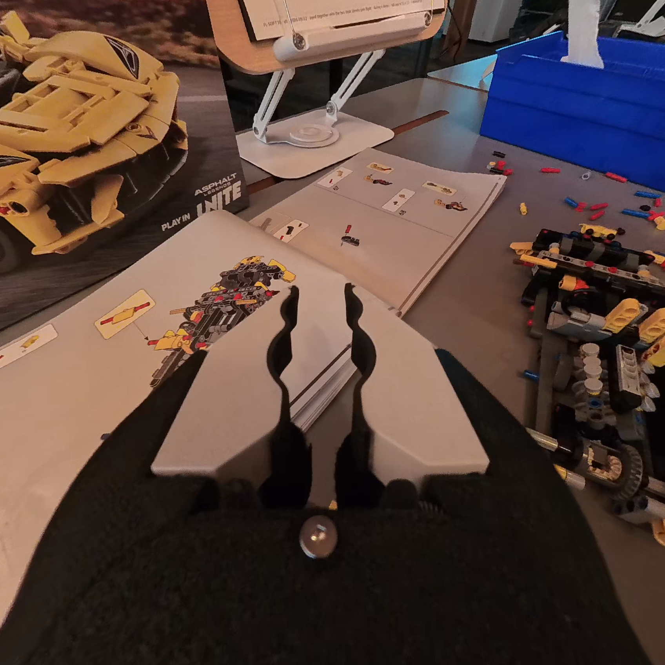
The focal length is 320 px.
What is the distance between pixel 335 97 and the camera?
1.544 ft

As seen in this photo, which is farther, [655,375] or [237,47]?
[237,47]

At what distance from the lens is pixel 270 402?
7.8 centimetres

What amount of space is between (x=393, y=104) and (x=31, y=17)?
0.547 meters

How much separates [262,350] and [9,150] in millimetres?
234

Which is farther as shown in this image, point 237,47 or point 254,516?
point 237,47

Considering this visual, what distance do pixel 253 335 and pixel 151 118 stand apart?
0.242 m

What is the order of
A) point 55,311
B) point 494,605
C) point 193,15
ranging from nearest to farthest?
point 494,605, point 193,15, point 55,311

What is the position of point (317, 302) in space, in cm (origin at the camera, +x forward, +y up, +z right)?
(23.9, 2.4, -1.3)

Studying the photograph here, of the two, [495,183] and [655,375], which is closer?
[655,375]

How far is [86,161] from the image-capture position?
216 mm

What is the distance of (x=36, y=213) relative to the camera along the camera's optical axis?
0.693 ft

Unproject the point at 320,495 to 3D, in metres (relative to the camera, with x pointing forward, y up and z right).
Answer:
(0.176, -0.088, -0.007)

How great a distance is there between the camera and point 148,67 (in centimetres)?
21.4

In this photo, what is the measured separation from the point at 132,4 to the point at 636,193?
0.524m

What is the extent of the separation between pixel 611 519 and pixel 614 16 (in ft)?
22.289

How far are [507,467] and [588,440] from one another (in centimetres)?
15.1

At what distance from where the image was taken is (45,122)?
19.1 cm

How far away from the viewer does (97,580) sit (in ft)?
0.161

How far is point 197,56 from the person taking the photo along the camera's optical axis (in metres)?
0.232

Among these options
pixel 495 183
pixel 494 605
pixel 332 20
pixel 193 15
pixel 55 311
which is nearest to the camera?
pixel 494 605

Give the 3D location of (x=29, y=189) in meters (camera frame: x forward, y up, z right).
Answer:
(0.202, 0.096, -0.203)

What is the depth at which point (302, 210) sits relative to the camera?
1.108ft
